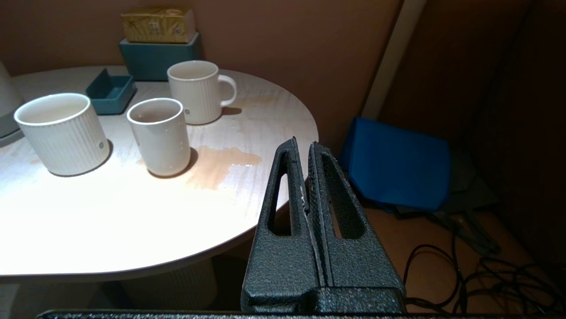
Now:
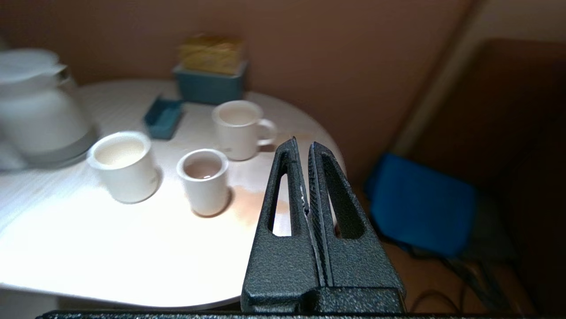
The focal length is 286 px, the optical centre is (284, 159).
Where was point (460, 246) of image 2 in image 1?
[443, 198]
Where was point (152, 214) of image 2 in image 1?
[103, 183]
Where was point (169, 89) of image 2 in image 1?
[117, 70]
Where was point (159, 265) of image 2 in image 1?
[113, 230]
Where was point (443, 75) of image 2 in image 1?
[400, 28]
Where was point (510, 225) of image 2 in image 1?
[485, 172]
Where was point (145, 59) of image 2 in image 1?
[87, 42]
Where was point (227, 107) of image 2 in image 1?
[183, 65]
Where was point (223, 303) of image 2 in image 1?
[194, 258]
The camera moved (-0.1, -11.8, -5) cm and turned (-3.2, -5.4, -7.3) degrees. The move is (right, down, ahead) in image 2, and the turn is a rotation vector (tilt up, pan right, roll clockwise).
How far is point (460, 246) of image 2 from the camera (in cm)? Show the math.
Match in image 1: (443, 198)
Lens distortion: small
Without the rotation = (443, 198) rotated by (3.2, 5.4, 7.3) degrees = (473, 206)
Shift in y = 206 - 246 = -40 px
Pixels from centre = 206 - 159 = 47 px
Depth = (focal length · move down - pixels from centre · move ahead) / shift = (286 · (-11.8) - 47 · (-5)) / (-40) = (-3374.8 - (-235)) / (-40) = -3139.8 / (-40) = 78.5 cm
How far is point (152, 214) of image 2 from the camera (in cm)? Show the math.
Match in image 1: (103, 183)
Lens distortion: small
Without the rotation = (103, 183) rotated by (3.2, 5.4, 7.3) degrees = (138, 146)
Shift in y = 146 - 214 = -68 px
Pixels from centre = 146 - 159 = -13 px
Depth = (focal length · move down - pixels from centre · move ahead) / shift = (286 · (-11.8) - (-13) · (-5)) / (-68) = (-3374.8 - 65) / (-68) = -3439.8 / (-68) = 50.6 cm
